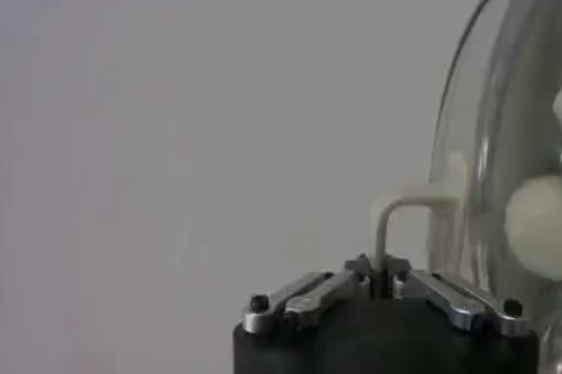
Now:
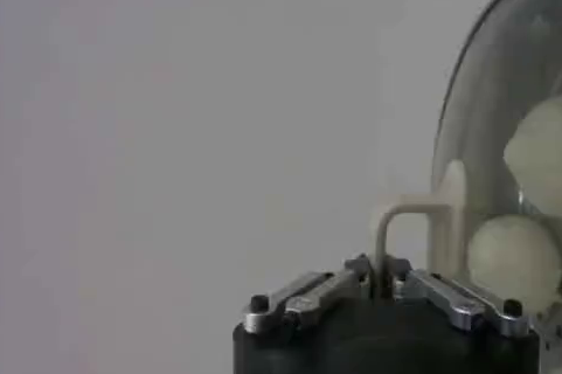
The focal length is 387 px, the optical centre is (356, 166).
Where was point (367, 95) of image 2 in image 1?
[395, 55]
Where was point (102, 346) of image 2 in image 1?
[129, 303]
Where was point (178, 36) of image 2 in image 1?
out of view
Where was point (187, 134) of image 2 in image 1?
[210, 94]
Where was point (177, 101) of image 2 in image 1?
[199, 59]
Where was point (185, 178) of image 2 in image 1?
[208, 139]
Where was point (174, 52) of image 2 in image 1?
[196, 7]
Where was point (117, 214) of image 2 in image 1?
[141, 174]
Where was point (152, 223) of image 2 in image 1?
[176, 184]
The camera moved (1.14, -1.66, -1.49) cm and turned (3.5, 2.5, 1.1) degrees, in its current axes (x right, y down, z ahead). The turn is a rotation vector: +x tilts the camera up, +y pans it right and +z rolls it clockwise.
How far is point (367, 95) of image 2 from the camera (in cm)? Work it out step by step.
In image 1: (395, 55)
Lens distortion: small
With the camera's turn undone = (395, 55) rotated by (-3.5, -2.5, -1.1) degrees = (376, 80)
Disparity in y = 80 - 95 = -15 px
Pixels from centre = 80 - 166 = -86 px
Depth = (focal length * move down - pixels from centre * move ahead) / disparity = (387 * (-1.66) - (-86) * (-1.49)) / (-15) = (-642.42 - 128.14) / (-15) = -770.56 / (-15) = 51.4 cm
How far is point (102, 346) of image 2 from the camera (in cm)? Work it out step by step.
In image 1: (129, 303)
Lens distortion: small
With the camera's turn undone = (129, 303) rotated by (-3.5, -2.5, -1.1) degrees = (103, 339)
Disparity in y = 339 - 346 = -7 px, too small to triangulate
Depth by eye ≈ 52.3 cm
